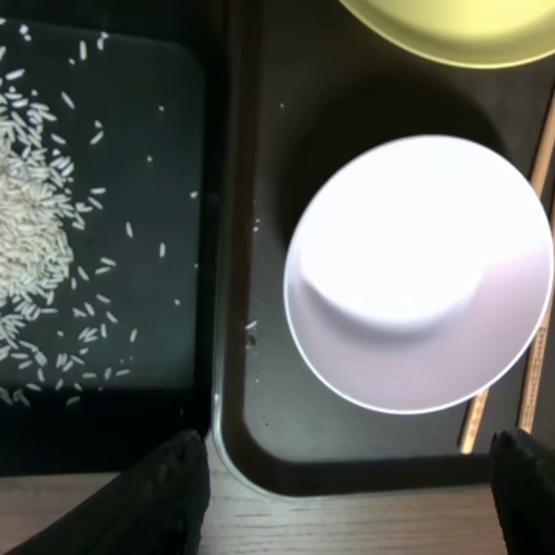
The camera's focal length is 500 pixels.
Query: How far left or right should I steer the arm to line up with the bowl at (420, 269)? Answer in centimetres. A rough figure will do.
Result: right: 4
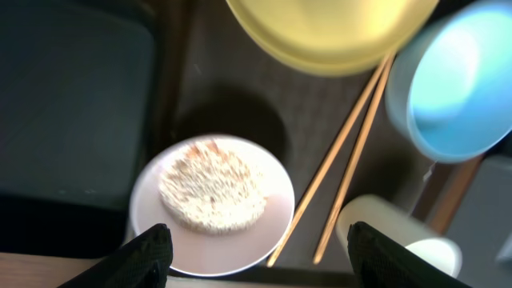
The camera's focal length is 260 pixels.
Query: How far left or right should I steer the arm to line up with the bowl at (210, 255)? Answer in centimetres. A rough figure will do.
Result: left: 4
